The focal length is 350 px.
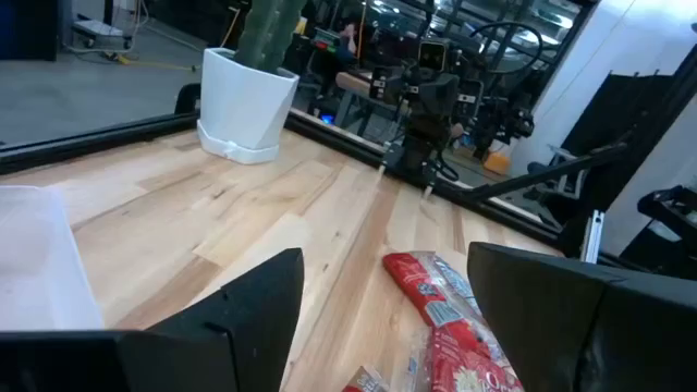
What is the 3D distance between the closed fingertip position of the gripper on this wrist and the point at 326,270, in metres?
0.338

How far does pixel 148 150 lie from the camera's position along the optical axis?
21.34 inches

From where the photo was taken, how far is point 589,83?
2.531 meters

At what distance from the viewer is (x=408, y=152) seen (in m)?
0.670

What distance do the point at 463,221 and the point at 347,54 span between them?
2438 mm

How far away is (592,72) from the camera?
8.290 feet

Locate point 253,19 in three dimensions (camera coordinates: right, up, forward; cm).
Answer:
(-14.1, 25.9, 50.4)

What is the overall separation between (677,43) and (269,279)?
3169mm

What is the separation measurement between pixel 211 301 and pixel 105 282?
0.314 meters

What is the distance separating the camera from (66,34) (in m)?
2.854

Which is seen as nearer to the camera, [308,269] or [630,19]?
[308,269]

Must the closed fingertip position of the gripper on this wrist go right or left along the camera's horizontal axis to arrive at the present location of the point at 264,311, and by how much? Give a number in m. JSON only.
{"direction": "left", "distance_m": 0.029}

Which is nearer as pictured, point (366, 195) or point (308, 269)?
point (308, 269)

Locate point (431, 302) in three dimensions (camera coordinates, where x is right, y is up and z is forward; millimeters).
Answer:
(93, -119, 407)

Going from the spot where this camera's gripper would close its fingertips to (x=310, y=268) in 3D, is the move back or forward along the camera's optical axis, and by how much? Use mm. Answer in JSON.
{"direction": "forward", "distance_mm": 323}

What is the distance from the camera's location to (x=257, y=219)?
0.481 meters

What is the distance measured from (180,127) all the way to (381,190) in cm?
39.4

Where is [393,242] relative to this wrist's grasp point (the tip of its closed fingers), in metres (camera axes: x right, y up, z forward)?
(0.055, -0.048, 0.439)

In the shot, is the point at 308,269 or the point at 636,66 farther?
the point at 636,66

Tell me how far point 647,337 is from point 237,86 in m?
0.558

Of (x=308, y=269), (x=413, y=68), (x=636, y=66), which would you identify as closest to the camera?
(x=308, y=269)

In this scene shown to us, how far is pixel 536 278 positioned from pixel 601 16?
3.305m

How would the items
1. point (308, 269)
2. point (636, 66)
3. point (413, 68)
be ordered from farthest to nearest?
point (636, 66) → point (413, 68) → point (308, 269)

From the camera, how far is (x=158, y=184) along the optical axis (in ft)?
1.548

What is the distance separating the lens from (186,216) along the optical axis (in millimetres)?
435

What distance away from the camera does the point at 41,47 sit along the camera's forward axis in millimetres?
2532

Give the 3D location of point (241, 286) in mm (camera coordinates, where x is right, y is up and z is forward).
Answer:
(-25, -20, 79)
